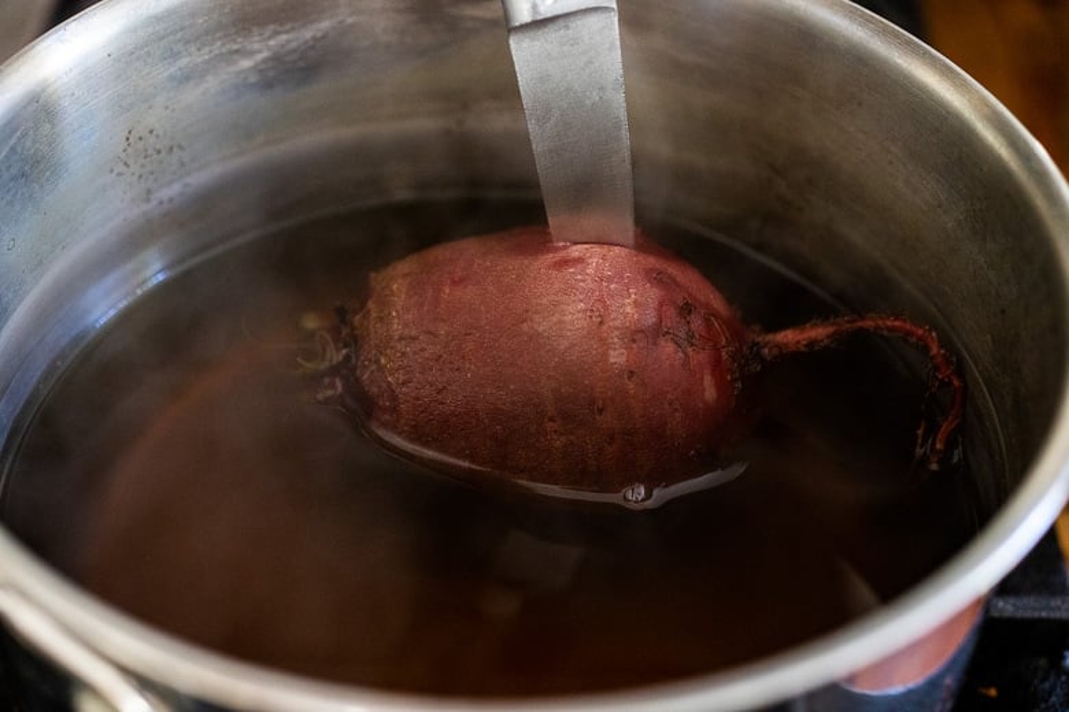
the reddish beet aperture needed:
55 millimetres
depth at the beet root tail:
368 millimetres
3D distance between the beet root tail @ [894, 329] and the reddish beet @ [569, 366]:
73 millimetres
